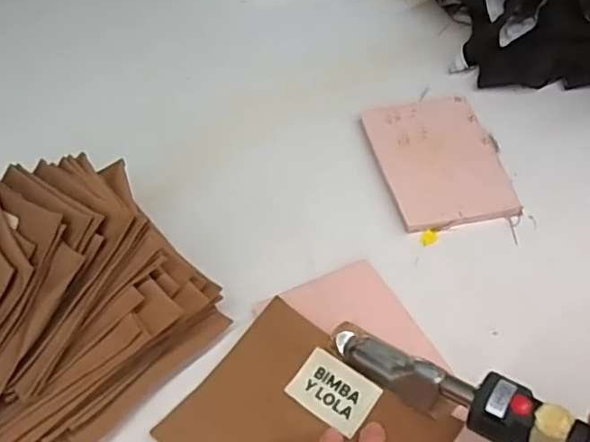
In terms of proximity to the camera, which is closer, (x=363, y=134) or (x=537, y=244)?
(x=537, y=244)

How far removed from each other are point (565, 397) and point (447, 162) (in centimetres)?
24.8

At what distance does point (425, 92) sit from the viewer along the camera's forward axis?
66.1 centimetres

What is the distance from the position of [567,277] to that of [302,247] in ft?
0.725

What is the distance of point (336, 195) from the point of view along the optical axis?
1.823ft

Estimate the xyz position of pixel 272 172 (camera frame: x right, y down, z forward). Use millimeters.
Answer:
(-22, -49, 590)

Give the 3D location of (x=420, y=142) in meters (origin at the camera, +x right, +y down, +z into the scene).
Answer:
(0.125, -0.078, 0.588)

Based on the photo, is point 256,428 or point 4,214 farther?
point 4,214

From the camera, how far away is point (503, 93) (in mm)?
642

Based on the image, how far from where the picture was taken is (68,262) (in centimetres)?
40.4

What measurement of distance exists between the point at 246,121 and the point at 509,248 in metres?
0.318

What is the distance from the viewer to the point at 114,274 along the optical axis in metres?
0.405

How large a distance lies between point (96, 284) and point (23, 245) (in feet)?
0.213

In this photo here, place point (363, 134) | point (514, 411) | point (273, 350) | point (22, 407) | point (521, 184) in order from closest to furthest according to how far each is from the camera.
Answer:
point (514, 411)
point (22, 407)
point (273, 350)
point (521, 184)
point (363, 134)

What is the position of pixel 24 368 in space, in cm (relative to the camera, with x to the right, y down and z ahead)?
(-17.4, 9.5, 38.4)

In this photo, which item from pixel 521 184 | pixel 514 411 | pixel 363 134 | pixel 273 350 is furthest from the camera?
pixel 363 134

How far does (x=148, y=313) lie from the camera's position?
1.313 feet

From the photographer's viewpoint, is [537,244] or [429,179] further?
[429,179]

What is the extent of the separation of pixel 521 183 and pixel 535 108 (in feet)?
0.390

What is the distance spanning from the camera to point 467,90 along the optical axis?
651 mm

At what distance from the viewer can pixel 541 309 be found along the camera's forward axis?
45.3 centimetres

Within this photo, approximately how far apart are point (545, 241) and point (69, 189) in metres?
0.392

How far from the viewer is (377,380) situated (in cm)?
41.2
